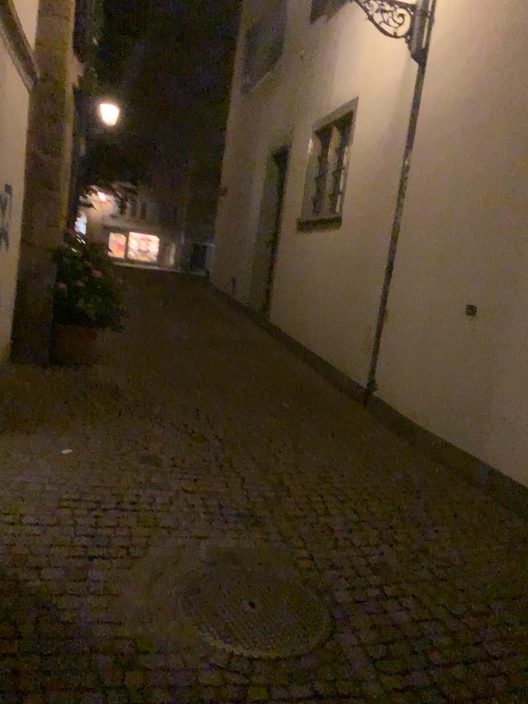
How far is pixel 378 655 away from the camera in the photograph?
2738 millimetres

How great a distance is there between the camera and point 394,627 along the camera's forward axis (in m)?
2.94

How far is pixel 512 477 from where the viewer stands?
4408 mm

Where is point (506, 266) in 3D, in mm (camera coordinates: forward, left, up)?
(4558, -1679, 592)

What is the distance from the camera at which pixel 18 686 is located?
87.9 inches

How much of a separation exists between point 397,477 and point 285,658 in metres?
2.26

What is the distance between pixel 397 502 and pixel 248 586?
1.49 meters

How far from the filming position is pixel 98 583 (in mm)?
2943

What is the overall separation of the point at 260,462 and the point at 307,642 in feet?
6.81

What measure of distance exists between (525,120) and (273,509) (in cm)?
311

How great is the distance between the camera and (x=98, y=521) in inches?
138

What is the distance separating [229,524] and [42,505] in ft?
3.36

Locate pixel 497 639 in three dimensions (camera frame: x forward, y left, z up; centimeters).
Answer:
(288, -103, -127)

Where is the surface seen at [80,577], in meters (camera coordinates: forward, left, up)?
(2.97, 0.83, -1.01)

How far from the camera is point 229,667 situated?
254 cm

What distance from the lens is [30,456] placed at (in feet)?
13.7

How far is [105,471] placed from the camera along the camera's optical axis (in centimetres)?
416

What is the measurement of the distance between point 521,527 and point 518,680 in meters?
1.50
